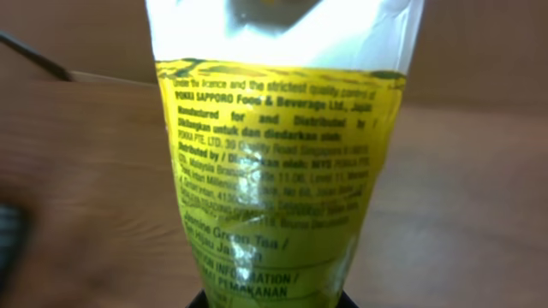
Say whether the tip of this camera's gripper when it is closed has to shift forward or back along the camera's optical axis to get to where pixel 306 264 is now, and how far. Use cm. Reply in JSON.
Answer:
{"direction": "back", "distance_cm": 3.3}

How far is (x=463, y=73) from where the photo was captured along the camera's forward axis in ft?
1.127

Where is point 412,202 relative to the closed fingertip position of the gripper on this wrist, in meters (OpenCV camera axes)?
(0.180, 0.029, 0.257)

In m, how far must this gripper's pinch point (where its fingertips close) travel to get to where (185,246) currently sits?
0.374

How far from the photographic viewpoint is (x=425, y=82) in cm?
37.7

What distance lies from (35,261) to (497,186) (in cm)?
74.8

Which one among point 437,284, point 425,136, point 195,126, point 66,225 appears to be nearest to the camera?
point 195,126

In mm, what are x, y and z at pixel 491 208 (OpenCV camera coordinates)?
(259, 66, 324)

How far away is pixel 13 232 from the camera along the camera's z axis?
0.492 meters

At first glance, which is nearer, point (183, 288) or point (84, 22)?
point (183, 288)

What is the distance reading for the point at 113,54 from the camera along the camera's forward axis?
0.543 metres

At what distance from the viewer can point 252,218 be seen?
0.199 feet

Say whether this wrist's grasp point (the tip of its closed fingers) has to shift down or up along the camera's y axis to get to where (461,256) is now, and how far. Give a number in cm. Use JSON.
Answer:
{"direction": "down", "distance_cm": 8.5}

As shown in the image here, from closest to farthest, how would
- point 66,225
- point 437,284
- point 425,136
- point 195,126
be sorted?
point 195,126
point 437,284
point 425,136
point 66,225

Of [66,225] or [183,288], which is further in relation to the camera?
[66,225]

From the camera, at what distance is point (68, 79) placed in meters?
0.693

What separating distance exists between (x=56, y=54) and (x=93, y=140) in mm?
231

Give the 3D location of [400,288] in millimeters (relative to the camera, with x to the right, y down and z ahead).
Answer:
(152, 160, 324)

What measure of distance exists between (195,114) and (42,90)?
0.870 meters

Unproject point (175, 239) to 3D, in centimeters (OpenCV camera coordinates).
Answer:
(-15.2, 13.7, 43.7)

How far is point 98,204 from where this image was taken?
510 mm

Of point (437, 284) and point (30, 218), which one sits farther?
point (30, 218)

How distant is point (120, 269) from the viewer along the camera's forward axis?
44.8 cm

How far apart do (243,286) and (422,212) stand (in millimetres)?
347

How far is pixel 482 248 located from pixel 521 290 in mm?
48

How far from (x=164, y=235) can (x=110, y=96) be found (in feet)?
1.171

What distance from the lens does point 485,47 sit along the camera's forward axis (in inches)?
11.74
